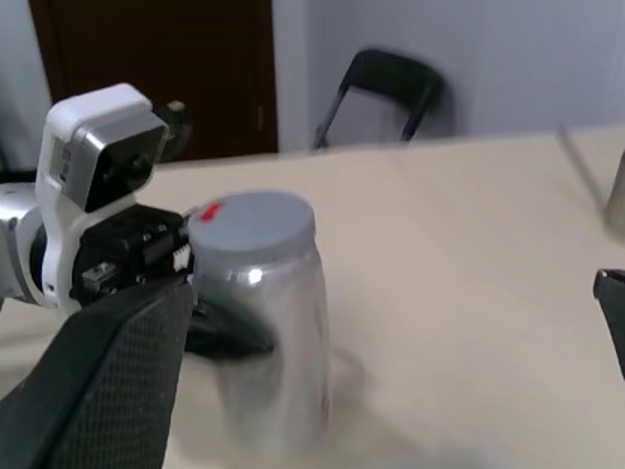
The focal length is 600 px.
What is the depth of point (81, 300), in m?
0.284
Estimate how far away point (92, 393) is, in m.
0.063
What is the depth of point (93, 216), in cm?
28.0
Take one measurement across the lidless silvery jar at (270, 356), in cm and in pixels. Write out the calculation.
Physical size ≈ 14.3 cm
Opposite edges: (244, 194), (286, 451)
Apparent size = √((286 - 244)² + (451 - 194)²) = 260 px
